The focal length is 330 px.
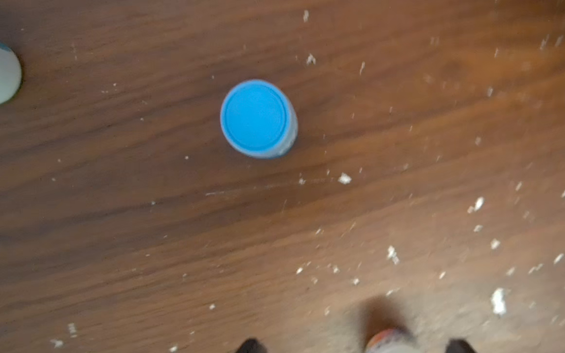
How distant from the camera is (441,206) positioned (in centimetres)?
17.9

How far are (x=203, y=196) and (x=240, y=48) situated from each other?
0.268ft

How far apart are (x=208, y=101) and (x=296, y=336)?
0.440ft

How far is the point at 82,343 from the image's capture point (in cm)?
21.1

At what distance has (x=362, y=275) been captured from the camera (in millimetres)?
187

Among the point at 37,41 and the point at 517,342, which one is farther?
the point at 37,41

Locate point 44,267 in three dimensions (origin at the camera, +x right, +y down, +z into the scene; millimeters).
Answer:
(-125, 45, 213)

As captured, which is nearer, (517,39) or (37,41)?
(517,39)

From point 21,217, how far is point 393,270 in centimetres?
20.8

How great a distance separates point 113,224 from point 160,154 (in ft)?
0.144

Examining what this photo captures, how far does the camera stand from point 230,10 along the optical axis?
0.194m

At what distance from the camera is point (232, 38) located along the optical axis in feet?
0.638

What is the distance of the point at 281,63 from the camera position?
0.626 ft

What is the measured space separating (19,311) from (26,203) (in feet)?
0.179

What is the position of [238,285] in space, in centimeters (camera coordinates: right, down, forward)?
(-2.2, 5.7, 19.7)

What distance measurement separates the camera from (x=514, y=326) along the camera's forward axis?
0.174 m

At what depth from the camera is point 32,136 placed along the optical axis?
0.212 m

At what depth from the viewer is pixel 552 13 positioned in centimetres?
16.6

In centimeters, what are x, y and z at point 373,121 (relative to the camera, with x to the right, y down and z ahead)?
(5.4, -3.0, 18.4)

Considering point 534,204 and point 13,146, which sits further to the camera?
point 13,146

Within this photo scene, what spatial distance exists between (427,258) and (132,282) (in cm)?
16.7
